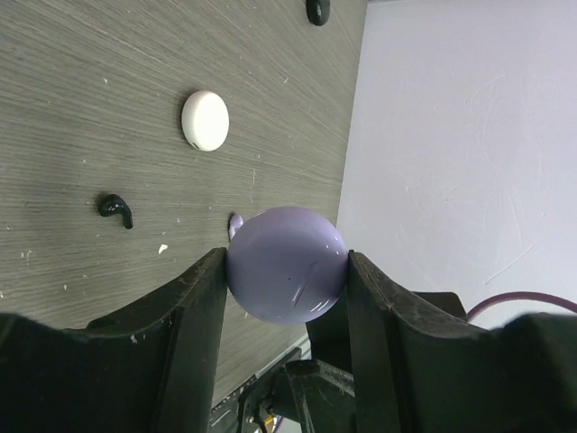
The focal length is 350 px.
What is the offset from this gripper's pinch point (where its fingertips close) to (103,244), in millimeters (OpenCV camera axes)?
(-123, 1, 87)

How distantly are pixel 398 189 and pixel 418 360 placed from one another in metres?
0.724

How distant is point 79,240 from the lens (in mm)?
220

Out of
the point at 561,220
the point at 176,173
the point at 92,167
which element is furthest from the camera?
the point at 561,220

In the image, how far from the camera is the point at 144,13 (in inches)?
9.45

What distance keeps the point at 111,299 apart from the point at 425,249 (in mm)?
631

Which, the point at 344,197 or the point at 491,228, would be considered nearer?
the point at 491,228

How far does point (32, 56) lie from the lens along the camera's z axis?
182 mm

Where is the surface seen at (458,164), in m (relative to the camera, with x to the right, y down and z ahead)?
(0.342, -0.107, 0.707)

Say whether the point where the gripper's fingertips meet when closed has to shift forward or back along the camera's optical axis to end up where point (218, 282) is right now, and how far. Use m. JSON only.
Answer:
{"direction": "back", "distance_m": 0.021}

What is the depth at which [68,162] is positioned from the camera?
0.207 metres

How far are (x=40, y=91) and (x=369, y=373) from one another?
0.690 feet

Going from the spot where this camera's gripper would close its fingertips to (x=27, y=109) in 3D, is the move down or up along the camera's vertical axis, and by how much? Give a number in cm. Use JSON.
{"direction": "up", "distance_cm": 7.3}

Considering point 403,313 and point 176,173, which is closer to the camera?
point 403,313

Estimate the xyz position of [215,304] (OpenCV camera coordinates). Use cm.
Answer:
(-2.6, 3.0, 12.4)

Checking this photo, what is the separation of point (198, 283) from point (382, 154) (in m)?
0.717

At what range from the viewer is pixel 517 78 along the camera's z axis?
66.7 cm

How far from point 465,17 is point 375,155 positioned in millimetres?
323

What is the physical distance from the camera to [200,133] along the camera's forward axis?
0.939 ft

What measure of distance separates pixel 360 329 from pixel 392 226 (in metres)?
0.673

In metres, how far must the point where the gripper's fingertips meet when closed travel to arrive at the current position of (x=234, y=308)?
0.283

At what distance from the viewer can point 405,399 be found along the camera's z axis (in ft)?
0.236

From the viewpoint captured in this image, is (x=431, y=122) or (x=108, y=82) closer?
(x=108, y=82)

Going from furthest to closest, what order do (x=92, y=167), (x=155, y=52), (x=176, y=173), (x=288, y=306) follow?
(x=176, y=173), (x=155, y=52), (x=92, y=167), (x=288, y=306)

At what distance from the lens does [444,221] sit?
0.716 m

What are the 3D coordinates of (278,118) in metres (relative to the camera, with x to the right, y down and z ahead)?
(-0.013, -0.124, 0.442)

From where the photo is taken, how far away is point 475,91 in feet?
2.283
